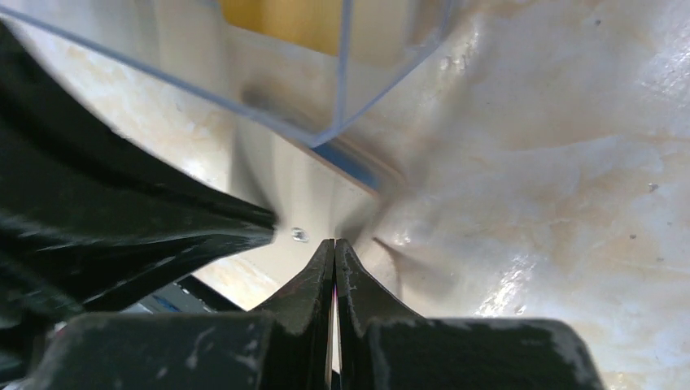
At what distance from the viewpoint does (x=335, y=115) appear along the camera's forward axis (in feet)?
0.44

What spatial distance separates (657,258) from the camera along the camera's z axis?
0.351 feet

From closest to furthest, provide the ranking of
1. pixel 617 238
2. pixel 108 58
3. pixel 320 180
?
pixel 617 238
pixel 320 180
pixel 108 58

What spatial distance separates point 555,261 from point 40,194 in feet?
0.50

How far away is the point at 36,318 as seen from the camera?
0.12 metres

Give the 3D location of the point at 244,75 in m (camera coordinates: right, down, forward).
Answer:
(-0.044, -0.053, 0.152)

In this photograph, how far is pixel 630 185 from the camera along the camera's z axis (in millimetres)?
100

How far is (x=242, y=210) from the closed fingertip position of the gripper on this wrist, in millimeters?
43

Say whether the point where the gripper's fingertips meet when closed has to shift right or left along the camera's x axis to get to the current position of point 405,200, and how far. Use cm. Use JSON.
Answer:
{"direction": "right", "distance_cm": 2.9}

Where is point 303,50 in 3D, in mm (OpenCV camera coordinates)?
(-16, -55, 130)

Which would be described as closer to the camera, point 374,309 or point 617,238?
point 374,309

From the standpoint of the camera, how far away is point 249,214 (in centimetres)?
15.5

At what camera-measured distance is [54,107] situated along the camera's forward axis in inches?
3.55

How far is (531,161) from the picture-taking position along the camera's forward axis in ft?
0.36

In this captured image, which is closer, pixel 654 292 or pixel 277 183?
pixel 654 292

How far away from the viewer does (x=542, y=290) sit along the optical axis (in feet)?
0.44

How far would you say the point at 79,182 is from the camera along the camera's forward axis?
0.09 metres

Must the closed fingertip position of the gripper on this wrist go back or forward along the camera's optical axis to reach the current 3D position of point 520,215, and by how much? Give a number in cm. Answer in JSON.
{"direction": "back", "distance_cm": 2.7}

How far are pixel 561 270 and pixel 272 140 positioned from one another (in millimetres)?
124

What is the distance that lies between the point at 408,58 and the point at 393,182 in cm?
4.9

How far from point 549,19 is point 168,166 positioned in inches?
5.03

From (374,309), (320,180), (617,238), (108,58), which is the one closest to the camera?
(374,309)

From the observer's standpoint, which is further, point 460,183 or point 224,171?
point 224,171

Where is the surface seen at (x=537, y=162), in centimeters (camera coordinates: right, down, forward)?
(6.0, -1.1, 11.0)

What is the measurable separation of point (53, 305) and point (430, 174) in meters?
0.14

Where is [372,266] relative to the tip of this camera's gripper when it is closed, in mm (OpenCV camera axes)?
(18, 15, 29)

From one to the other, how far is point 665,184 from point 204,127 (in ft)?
0.62
